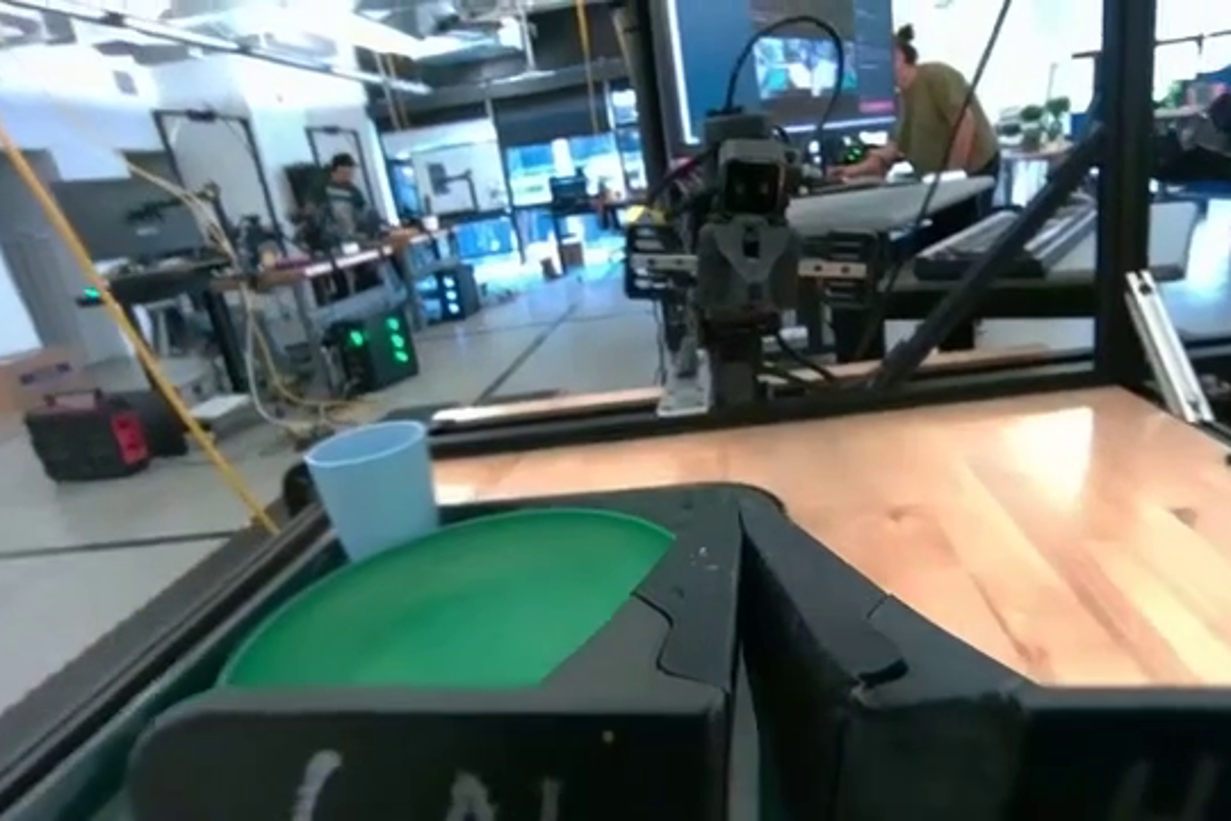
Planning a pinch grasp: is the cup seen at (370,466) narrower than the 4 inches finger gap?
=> Yes.
